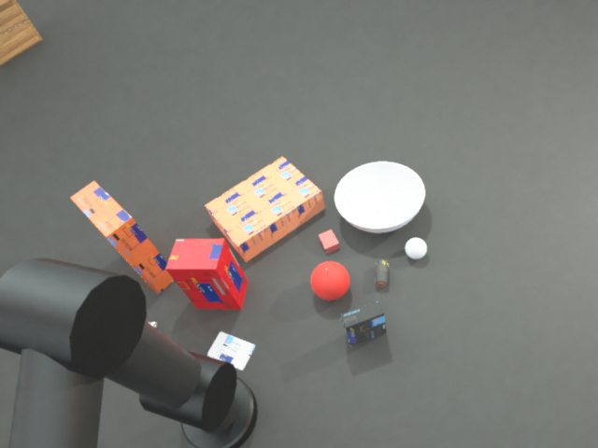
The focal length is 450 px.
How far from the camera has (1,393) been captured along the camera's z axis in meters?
0.943

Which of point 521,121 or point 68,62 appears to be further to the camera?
point 68,62

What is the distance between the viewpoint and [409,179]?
3.340ft

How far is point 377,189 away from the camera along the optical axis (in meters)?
1.063

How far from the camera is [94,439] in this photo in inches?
17.53

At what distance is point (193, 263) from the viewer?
0.846 m

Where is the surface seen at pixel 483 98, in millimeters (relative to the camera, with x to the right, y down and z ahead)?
(491, -335, 1202)

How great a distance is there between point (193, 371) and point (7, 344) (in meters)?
0.254

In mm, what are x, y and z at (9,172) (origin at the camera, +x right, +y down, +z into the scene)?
(-924, -166, 1442)

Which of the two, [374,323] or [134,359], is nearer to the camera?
[134,359]

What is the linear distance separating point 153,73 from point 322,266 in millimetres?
1144

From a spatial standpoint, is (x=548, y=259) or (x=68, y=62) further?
(x=68, y=62)

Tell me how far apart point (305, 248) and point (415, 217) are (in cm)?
25.5

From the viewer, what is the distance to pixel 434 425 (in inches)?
29.07

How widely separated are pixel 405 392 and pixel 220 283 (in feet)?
1.277

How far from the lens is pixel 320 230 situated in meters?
1.038

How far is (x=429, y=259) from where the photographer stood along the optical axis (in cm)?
93.3
